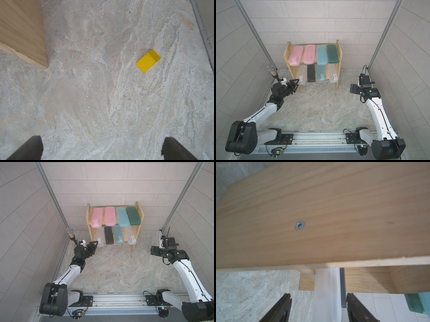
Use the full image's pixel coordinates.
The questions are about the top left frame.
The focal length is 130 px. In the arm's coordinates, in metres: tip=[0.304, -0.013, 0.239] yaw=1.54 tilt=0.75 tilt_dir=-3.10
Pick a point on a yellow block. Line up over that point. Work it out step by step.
Yellow block: pixel (148, 61)
Where the gripper would land: (108, 118)
Offset right in the picture ≈ 0.096 m
Offset up in the picture ≈ 0.122 m
Picture right, in the arm's axes = (cos(yaw), sin(yaw)) = (cos(1.54), sin(1.54)) = (0.031, 1.000)
Picture up, in the arm's axes = (-sin(yaw), cos(yaw)) = (-1.000, 0.031)
Move = offset right × picture right + offset up × picture up = 0.096 × (0.031, 1.000) + 0.122 × (-1.000, 0.031) = (-0.119, 0.100) m
Goal = tip + move = (0.304, -0.013) + (-0.119, 0.100) = (0.185, 0.087) m
Distance to move = √((-0.119)² + 0.100²) = 0.155 m
Lined up before the move (within 0.02 m)? 0.155 ≥ 0.02, so no
